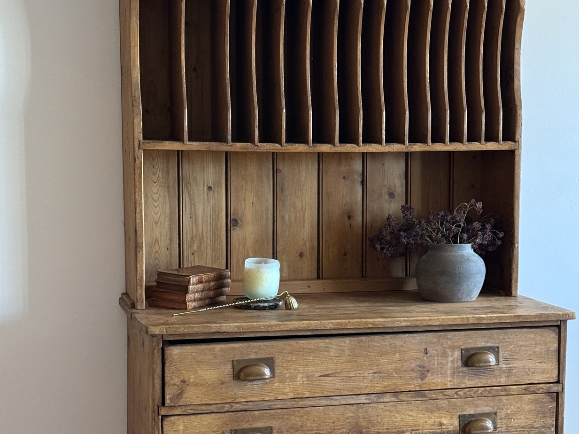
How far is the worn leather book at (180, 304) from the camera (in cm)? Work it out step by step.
Opposite edges: (147, 304), (226, 301)
Actual span ≈ 20.8 cm
Span in the image = √((226 - 147)² + (304 - 301)²) = 79 px
Focal length ≈ 950 px
Depth = focal length × actual span / span in the image = 950 × 20.8 / 79 = 250.1 cm
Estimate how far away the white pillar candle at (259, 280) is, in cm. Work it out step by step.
Opposite edges: (261, 257), (261, 299)
Actual span ≈ 11.2 cm
Span in the image = 299 - 257 = 42 px
Depth = focal length × actual span / span in the image = 950 × 11.2 / 42 = 253.3 cm
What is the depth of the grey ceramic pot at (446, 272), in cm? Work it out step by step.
Opposite edges: (415, 272), (485, 272)
Actual span ≈ 19.6 cm
Span in the image = 485 - 415 = 70 px
Depth = focal length × actual span / span in the image = 950 × 19.6 / 70 = 266.0 cm
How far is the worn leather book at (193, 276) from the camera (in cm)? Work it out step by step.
Opposite edges: (156, 276), (230, 273)
Actual span ≈ 19.6 cm
Span in the image = √((230 - 156)² + (276 - 273)²) = 74 px
Depth = focal length × actual span / span in the image = 950 × 19.6 / 74 = 251.6 cm
